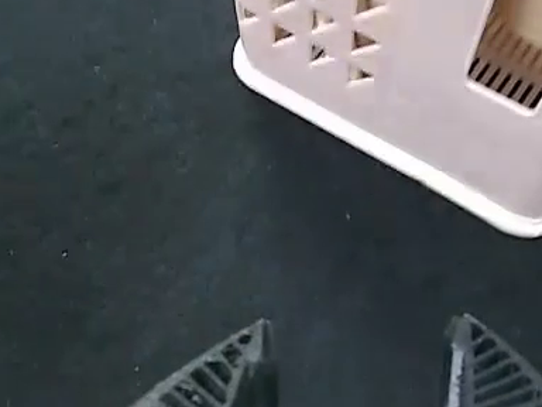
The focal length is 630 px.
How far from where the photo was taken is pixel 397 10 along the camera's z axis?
0.594ft

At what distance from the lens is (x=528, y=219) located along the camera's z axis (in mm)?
215

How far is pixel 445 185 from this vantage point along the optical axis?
222mm

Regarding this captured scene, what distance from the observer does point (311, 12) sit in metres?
0.203

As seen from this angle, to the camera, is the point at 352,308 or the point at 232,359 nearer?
the point at 232,359

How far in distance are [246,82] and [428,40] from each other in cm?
8.2

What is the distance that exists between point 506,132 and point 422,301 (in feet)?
0.198

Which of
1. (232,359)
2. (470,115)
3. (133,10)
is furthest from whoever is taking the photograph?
(133,10)

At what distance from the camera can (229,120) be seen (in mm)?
238

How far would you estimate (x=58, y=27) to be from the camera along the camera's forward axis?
9.95 inches

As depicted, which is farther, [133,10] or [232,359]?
[133,10]

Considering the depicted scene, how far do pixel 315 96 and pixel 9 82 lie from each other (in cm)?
10.8

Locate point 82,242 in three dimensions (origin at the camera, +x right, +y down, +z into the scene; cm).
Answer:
(-6.0, 1.3, 21.4)

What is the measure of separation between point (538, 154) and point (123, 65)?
0.152 meters

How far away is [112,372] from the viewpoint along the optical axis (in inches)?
7.71

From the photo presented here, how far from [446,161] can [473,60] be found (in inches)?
1.70

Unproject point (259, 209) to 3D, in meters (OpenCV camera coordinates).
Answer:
(-0.004, 0.002, 0.221)

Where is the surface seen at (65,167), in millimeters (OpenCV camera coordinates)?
(-69, -12, 226)

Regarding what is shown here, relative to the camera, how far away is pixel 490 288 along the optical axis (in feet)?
0.675

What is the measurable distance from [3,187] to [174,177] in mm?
54

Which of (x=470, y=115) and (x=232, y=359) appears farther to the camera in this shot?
(x=470, y=115)

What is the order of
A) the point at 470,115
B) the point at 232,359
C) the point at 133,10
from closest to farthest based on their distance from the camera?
the point at 232,359 → the point at 470,115 → the point at 133,10

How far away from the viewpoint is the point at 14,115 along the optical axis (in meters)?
0.235
